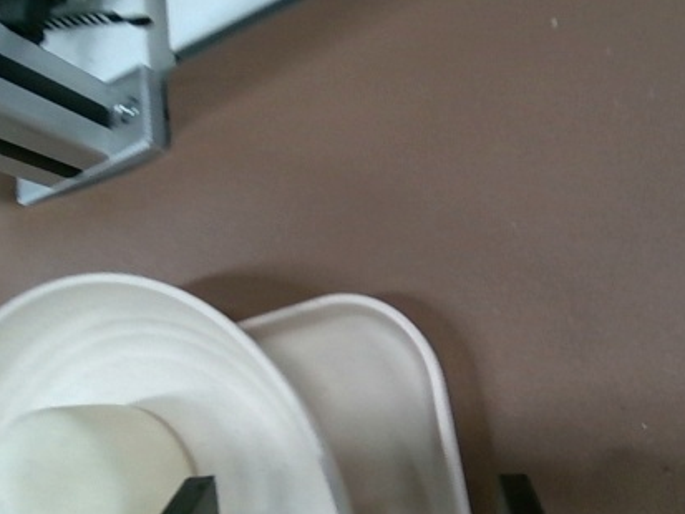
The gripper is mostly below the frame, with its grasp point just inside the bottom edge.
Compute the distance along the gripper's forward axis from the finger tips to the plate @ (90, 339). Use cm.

7.4 centimetres

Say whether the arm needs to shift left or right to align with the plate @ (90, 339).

left

